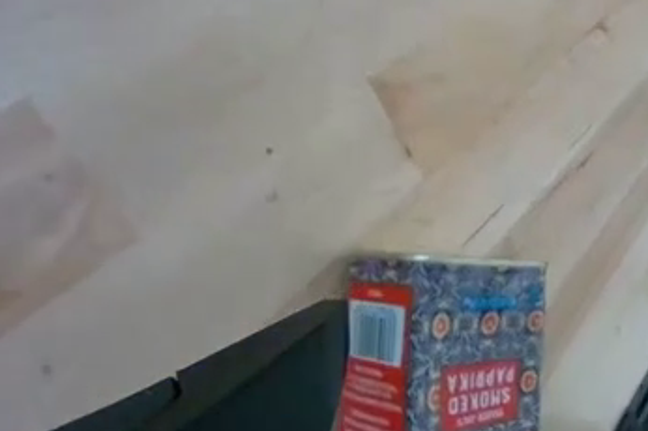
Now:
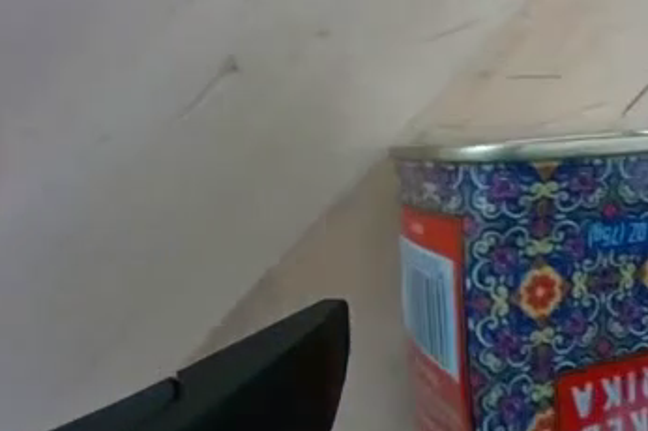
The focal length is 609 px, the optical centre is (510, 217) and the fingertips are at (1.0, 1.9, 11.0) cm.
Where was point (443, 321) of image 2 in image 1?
[391, 338]
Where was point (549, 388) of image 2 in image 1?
[439, 374]
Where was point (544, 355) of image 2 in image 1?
[439, 357]
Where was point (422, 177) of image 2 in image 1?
[383, 267]
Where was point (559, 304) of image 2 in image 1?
[447, 333]
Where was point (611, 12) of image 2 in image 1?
[459, 192]
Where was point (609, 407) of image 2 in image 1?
[462, 389]
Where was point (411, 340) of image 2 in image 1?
[351, 355]
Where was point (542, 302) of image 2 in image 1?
[440, 331]
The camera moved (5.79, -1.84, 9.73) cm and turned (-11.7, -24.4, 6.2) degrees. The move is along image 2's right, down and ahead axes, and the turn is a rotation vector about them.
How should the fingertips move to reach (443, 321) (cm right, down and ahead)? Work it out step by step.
Same point in image 1: (391, 338)
Lens distortion: small
With the camera's turn undone = (391, 338) rotated by (11.7, 24.4, -6.2) degrees = (662, 209)
Parallax in x = 662 - 443 = 219 px
Pixels from centre = 662 - 510 = 152 px
Depth = (focal length * move right - pixels from centre * move ahead) / parallax = (609 * 5.79 - 152 * 9.73) / 219 = (3526.11 - 1478.96) / 219 = 2047.15 / 219 = 9.3 cm
Right of the camera = (x - centre x) * depth / focal length = (443 - 510) * 9.3 / 609 = -1.0 cm
Down from the camera = (y - centre y) * depth / focal length = (321 - 217) * 9.3 / 609 = 1.6 cm
From the fingertips = (right, down, depth) - fingertips = (-1.0, 1.6, 9.3) - (1.0, 1.9, 11.0) = (-2.0, -0.3, -1.7) cm
Is that point where the fingertips would close? maybe
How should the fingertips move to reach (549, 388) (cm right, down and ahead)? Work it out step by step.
Same point in image 1: (439, 374)
Lens distortion: small
With the camera's turn undone = (439, 374) rotated by (11.7, 24.4, -6.2) degrees = (715, 241)
Parallax in x = 715 - 549 = 166 px
Pixels from centre = 715 - 510 = 205 px
Depth = (focal length * move right - pixels from centre * move ahead) / parallax = (609 * 5.79 - 205 * 9.73) / 166 = (3526.11 - 1994.65) / 166 = 1531.46 / 166 = 9.2 cm
Right of the camera = (x - centre x) * depth / focal length = (549 - 510) * 9.2 / 609 = 0.6 cm
Down from the camera = (y - centre y) * depth / focal length = (388 - 217) * 9.2 / 609 = 2.6 cm
From the fingertips = (right, down, depth) - fingertips = (0.6, 2.6, 9.2) - (1.0, 1.9, 11.0) = (-0.4, 0.7, -1.8) cm
Is that point where the fingertips would close? yes
